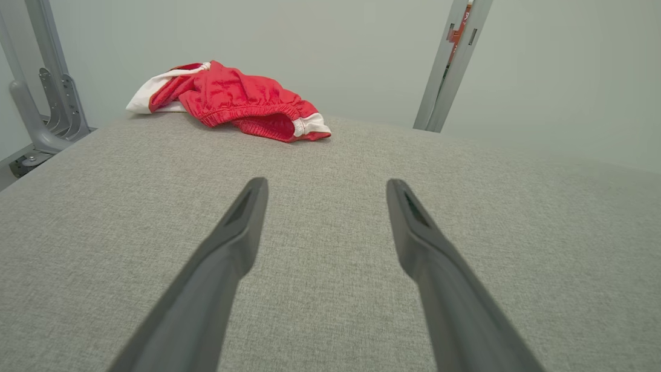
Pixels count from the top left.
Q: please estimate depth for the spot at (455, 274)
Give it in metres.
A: 0.072 m.
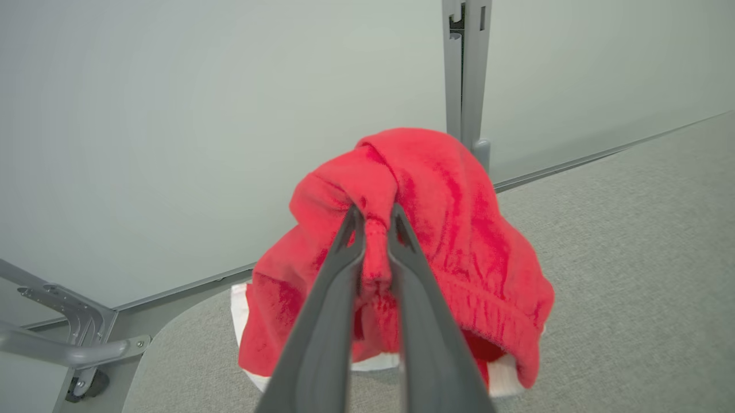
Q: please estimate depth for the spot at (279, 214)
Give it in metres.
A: 0.629 m.
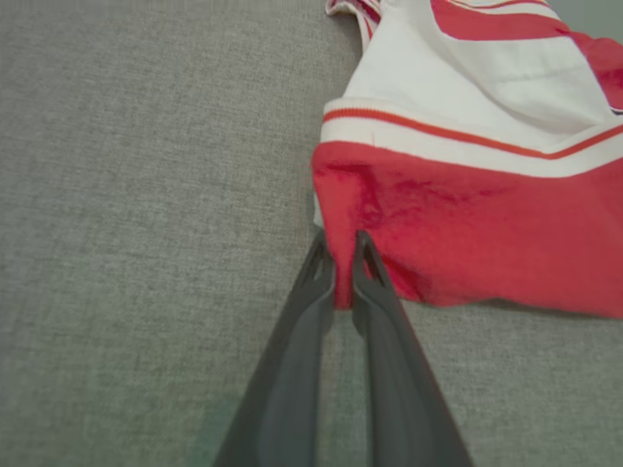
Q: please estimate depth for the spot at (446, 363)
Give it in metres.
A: 0.104 m.
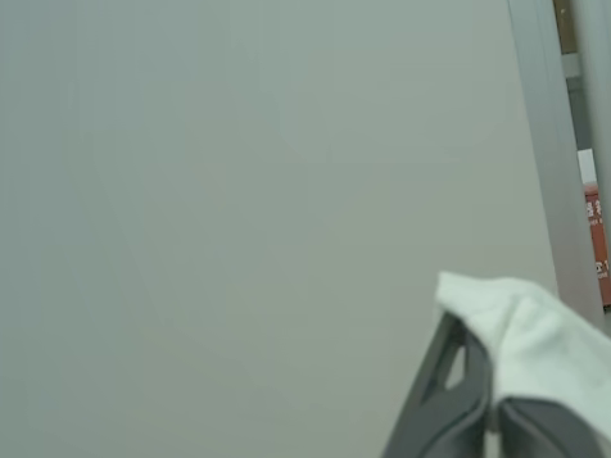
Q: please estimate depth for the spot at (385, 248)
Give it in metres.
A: 0.409 m.
